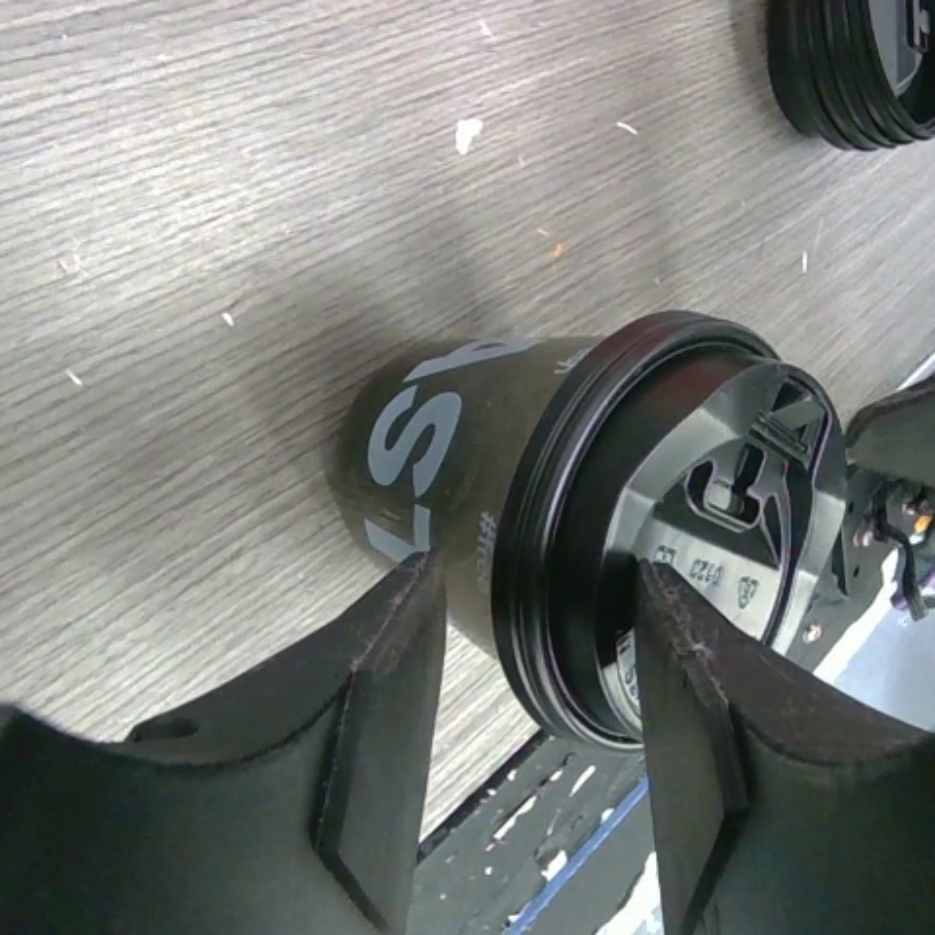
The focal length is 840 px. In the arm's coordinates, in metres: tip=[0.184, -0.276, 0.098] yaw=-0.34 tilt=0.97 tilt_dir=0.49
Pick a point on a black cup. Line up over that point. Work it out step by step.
Black cup: at (552, 458)
Going straight down, the gripper lands at: (534, 573)
Error right in the image ≈ 0.001 m
Error up in the image ≈ 0.022 m
Image right, in the arm's axes = (cos(yaw), sin(yaw)) = (cos(-0.34), sin(-0.34)) = (0.943, -0.333)
Image up, in the arm's axes = (-sin(yaw), cos(yaw)) = (0.333, 0.943)
Move = error right × image right + error up × image up = 0.001 × (0.943, -0.333) + 0.022 × (0.333, 0.943) = (0.008, 0.020) m
Target = tip + move = (0.184, -0.276) + (0.008, 0.020) = (0.192, -0.256) m
Distance to move = √(0.008² + 0.020²) = 0.022 m
Lined up already (within 0.02 m)? 0.022 ≥ 0.02, so no
